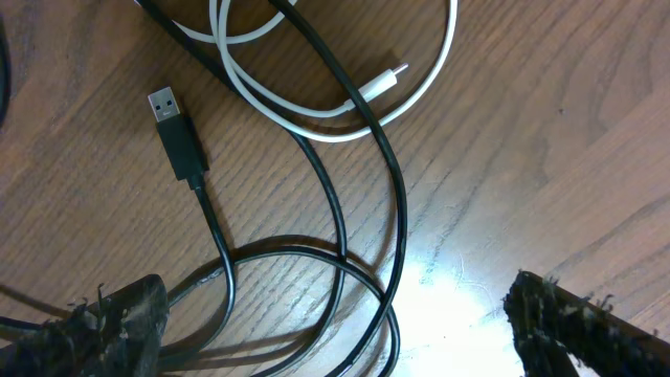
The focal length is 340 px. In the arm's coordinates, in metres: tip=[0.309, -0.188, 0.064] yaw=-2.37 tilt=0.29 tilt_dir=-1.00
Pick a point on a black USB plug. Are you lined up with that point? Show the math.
Black USB plug: pixel (182, 146)
Spot straight below the gripper: (323, 236)
Error right in the picture: about -0.062 m
Error up in the picture: about 0.044 m
Picture right, in the arm's axes = (cos(yaw), sin(yaw)) = (cos(-2.37), sin(-2.37)) = (-0.717, -0.697)
Picture up, in the arm's axes = (-sin(yaw), cos(yaw)) = (0.697, -0.717)
Move = error right * picture right + error up * picture up = -0.062 * (-0.717, -0.697) + 0.044 * (0.697, -0.717) = (0.075, 0.012) m
Goal = tip + move = (0.309, -0.188) + (0.075, 0.012) = (0.384, -0.176) m
Distance to move = sqrt(0.075^2 + 0.012^2) = 0.076 m
Lined up (within 0.02 m)? 0.076 >= 0.02, so no
